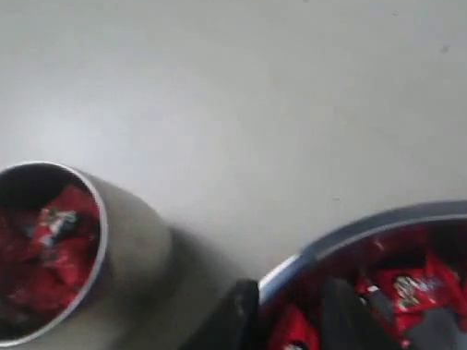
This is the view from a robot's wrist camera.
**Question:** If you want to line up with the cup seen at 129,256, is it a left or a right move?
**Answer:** Left

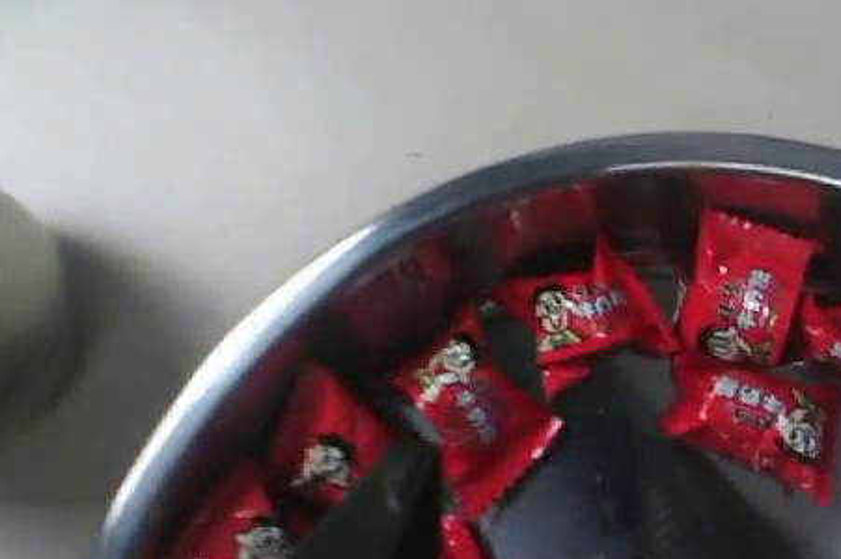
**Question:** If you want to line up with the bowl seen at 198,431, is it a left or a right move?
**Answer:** Left

